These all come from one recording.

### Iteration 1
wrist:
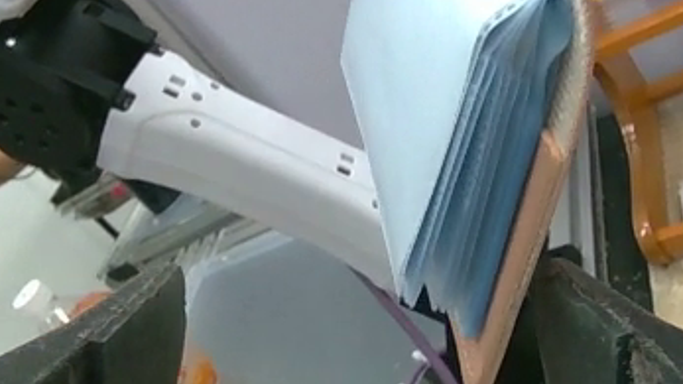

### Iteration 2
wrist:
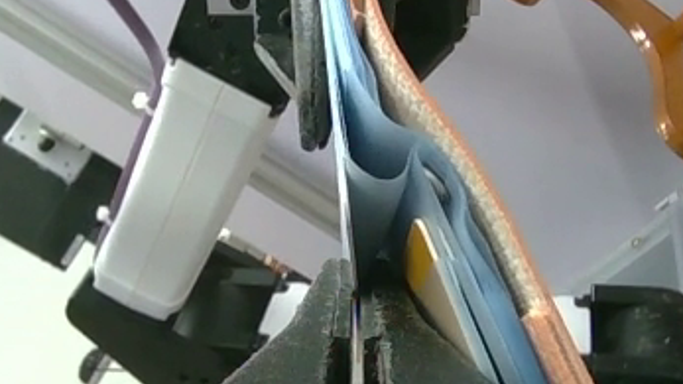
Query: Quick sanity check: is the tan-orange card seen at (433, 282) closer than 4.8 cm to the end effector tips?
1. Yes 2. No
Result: 1. Yes
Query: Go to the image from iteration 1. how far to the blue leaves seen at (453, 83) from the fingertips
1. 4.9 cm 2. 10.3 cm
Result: 1. 4.9 cm
